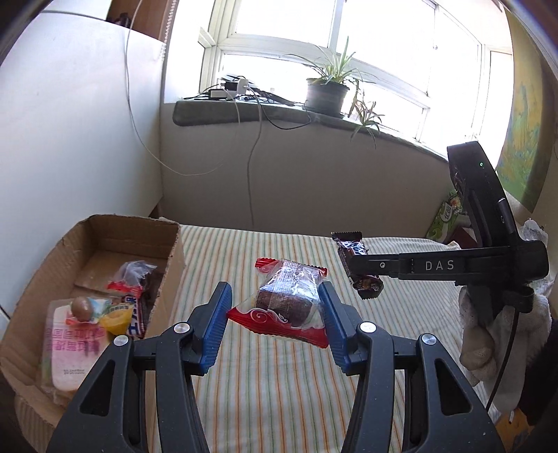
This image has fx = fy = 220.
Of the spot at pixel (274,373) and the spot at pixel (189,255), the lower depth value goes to the spot at pixel (274,373).
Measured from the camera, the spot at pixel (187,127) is 0.538 m away.
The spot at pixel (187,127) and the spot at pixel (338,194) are 0.532 m apart.
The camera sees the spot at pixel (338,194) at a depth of 0.703 m.
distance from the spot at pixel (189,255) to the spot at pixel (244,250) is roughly 0.081 m
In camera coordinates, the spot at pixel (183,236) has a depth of 0.313 m.
